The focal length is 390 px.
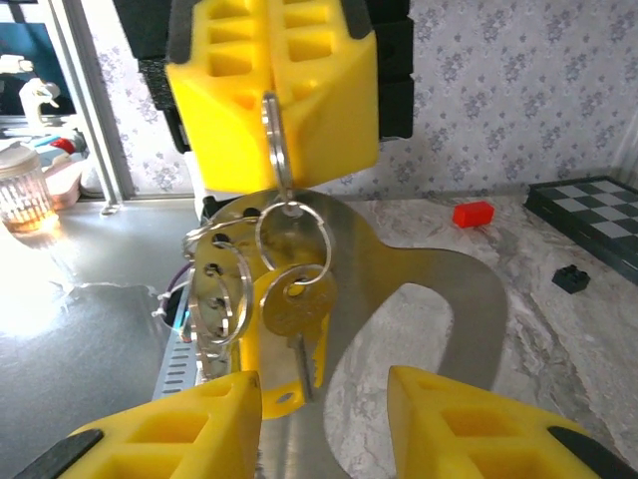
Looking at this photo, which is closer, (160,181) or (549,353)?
(549,353)

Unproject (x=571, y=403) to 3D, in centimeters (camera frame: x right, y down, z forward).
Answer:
(25.2, 16.4, 38.6)

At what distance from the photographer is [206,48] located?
93mm

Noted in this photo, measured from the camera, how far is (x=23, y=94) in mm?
978

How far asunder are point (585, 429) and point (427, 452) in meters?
0.41

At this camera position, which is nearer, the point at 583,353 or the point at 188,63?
the point at 188,63

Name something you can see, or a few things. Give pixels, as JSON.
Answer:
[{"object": "silver key", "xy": [297, 301]}, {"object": "keyring", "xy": [271, 130]}]

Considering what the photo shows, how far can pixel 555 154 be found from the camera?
2.589ft

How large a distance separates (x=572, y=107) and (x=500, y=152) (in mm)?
148

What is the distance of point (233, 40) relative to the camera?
9.7cm

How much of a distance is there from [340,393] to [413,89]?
0.32m

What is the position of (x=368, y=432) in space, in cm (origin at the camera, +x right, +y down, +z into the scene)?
(4.5, 17.9, 36.1)

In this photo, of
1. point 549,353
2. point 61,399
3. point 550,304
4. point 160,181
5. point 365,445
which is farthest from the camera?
point 160,181

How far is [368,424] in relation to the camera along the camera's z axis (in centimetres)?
36.8

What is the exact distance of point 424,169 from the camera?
776 mm

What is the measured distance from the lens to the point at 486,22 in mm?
636

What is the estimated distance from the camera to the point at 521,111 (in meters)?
0.73

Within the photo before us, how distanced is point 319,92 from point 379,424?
358 mm
